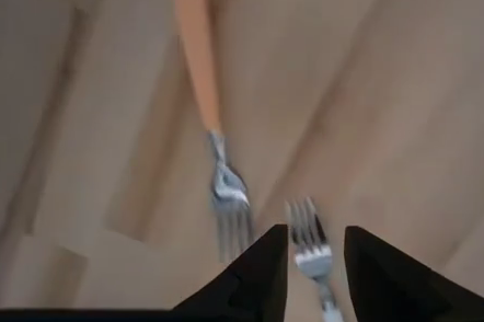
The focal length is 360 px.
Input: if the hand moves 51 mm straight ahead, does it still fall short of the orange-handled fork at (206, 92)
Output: Yes.
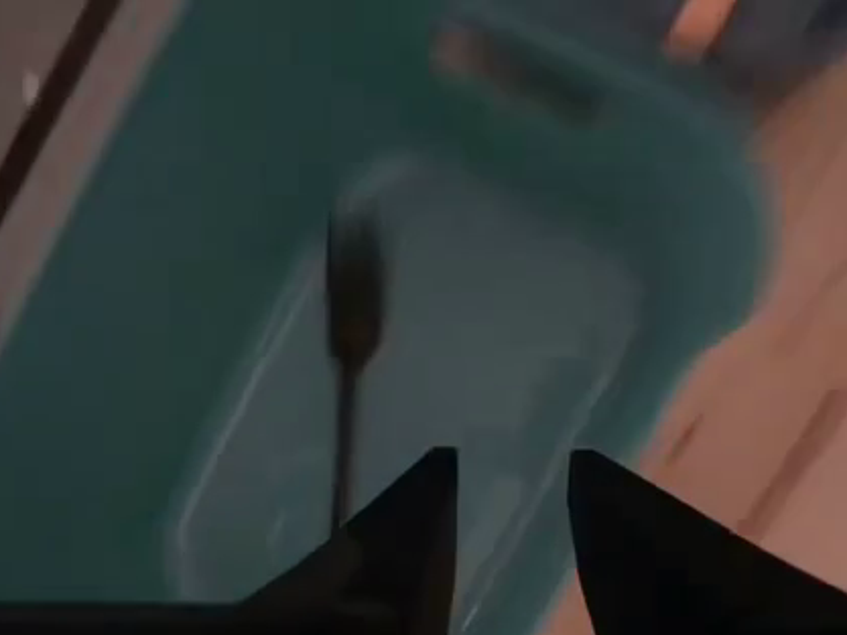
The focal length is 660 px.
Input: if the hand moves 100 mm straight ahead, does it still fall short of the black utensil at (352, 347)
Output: Yes.
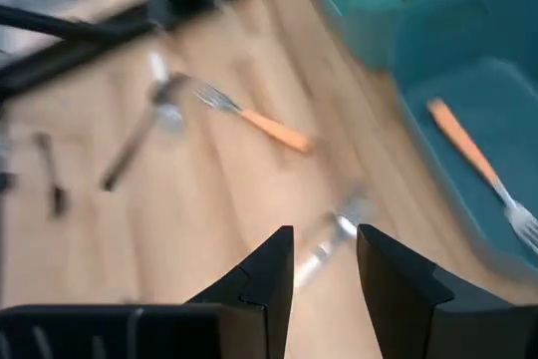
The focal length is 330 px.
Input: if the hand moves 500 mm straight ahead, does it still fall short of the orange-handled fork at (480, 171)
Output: No.
